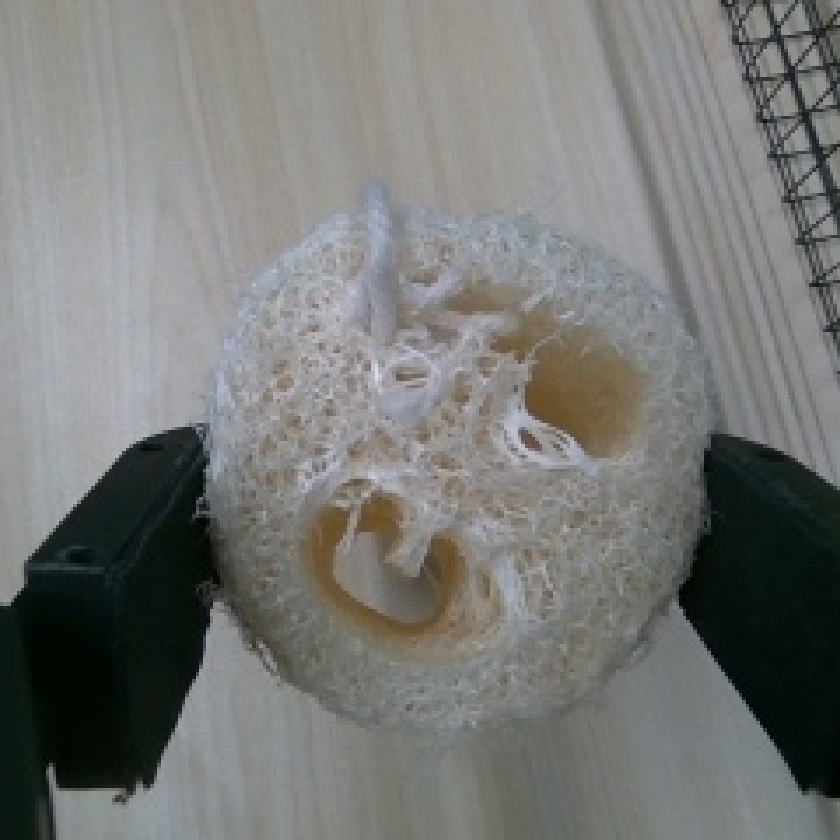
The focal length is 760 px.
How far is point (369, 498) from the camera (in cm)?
7.2
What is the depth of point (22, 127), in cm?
23.1
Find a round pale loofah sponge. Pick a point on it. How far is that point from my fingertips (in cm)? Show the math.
Where the fingertips would meet: pixel (433, 464), depth ≈ 11.2 cm
Round pale loofah sponge: pixel (460, 400), depth ≈ 7.2 cm
Ahead = object depth − fingertip depth = 7.2 − 11.2 = -4.0 cm
Right of the fingertips ≈ -0.1 cm
Down from the fingertips ≈ -0.8 cm
Total distance = √(ahead² + right² + down²) = √((-4.0)² + (-0.1)² + (-0.8)²) = 4.1 cm
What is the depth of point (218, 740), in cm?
19.5
